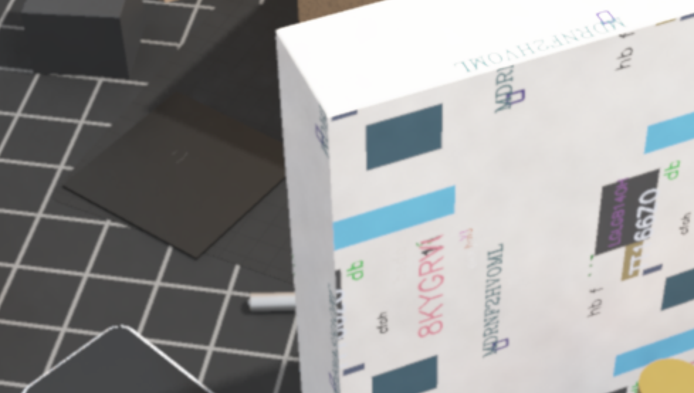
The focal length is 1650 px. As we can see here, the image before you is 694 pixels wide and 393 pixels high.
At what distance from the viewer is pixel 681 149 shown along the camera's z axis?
0.720 metres

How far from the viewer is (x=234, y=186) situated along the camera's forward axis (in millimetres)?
1020

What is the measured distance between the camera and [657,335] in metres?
0.809

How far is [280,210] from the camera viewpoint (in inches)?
39.65

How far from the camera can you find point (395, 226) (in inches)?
26.77

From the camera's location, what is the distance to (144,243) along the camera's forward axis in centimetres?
99.1
